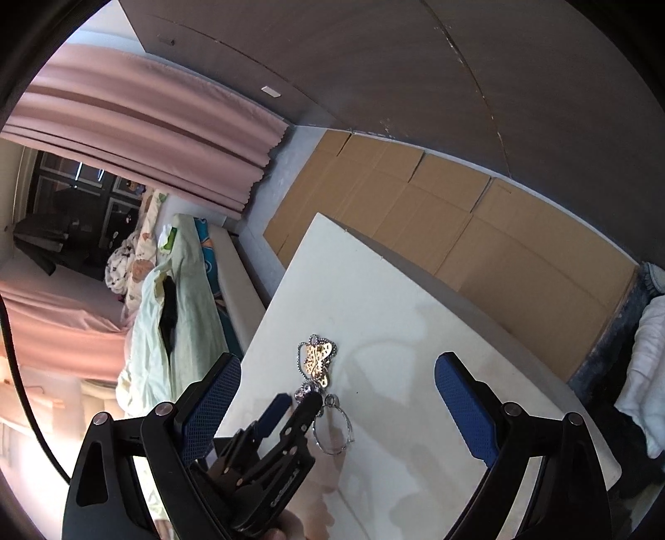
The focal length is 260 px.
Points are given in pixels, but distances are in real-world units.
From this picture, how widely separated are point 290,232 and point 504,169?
2.999 ft

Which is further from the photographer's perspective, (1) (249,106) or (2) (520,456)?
(1) (249,106)

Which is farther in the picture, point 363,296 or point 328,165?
point 328,165

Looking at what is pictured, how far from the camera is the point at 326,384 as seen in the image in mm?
219

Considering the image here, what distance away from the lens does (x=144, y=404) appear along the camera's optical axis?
90.2cm

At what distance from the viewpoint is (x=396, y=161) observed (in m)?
0.787

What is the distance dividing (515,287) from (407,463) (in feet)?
1.604

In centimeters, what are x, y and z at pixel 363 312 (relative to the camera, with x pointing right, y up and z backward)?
(2.2, -2.1, -20.8)

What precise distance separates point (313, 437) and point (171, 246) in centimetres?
127.0

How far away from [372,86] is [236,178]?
1128 mm

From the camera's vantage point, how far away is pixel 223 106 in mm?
1072

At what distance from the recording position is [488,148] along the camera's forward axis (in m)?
0.456

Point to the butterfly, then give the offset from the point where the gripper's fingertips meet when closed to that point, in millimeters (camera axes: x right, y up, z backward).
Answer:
(318, 362), offset (-17, -33, -99)

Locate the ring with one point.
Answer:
(333, 432)

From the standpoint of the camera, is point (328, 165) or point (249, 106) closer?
point (328, 165)

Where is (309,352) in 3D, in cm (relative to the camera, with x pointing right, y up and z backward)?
(-2.5, -6.4, -23.9)

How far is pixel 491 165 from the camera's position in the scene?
20.58 inches

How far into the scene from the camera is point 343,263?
23.4 centimetres

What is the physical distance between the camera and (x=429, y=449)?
5.57 inches
